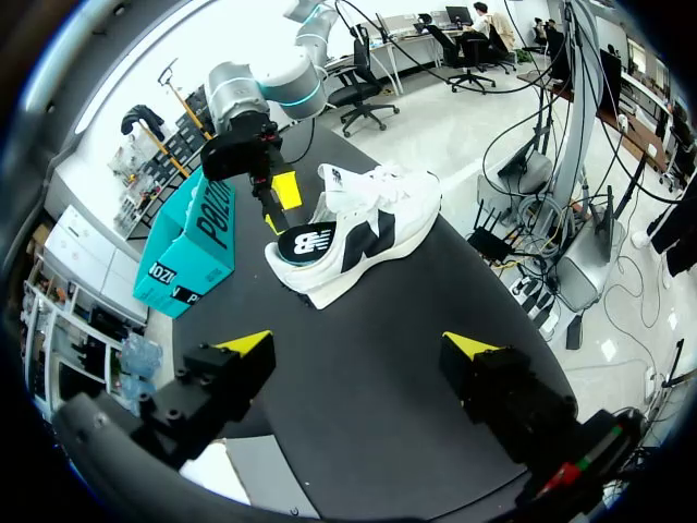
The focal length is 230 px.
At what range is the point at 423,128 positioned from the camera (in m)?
1.829

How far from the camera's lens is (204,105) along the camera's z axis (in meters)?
1.787

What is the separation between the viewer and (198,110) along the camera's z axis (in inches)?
70.60

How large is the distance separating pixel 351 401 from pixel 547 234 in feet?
3.576

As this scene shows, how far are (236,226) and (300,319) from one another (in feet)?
1.243

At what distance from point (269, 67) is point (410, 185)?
315 millimetres

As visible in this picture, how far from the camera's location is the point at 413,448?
201 mm

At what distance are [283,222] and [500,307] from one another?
0.325m

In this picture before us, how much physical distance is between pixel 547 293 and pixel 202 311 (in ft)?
3.901

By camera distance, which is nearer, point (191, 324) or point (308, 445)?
point (308, 445)

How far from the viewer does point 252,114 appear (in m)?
0.274

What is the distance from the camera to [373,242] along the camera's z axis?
0.314 meters

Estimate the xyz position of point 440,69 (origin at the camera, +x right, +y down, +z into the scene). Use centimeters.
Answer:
(146.4, -315.6, 270.0)

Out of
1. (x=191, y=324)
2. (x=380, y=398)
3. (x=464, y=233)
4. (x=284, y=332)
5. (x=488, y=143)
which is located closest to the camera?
(x=380, y=398)

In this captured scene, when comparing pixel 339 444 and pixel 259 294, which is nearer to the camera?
pixel 339 444

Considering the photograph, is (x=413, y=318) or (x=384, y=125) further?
(x=384, y=125)

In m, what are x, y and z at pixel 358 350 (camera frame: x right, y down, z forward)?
(0.007, 0.129, 0.298)

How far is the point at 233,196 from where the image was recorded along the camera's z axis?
0.677 m

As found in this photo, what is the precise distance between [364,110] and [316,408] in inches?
95.94

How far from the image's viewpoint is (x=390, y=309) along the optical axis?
1.023ft

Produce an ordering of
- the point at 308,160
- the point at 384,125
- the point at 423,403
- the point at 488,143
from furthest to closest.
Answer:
the point at 384,125
the point at 488,143
the point at 308,160
the point at 423,403

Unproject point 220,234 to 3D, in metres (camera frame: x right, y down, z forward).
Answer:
(-0.326, -0.053, 0.493)

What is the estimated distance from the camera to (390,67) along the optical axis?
2516 mm
